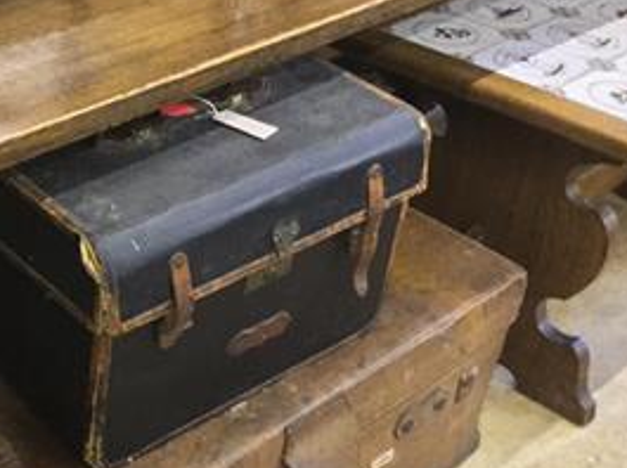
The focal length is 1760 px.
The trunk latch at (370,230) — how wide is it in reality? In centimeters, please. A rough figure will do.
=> 3 cm
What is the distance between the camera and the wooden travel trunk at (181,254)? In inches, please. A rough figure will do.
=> 88 in
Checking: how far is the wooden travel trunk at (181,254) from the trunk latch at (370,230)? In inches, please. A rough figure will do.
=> 15 in
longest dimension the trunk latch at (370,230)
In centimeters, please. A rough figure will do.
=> 19 cm
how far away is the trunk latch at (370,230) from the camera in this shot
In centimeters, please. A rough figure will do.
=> 251 cm
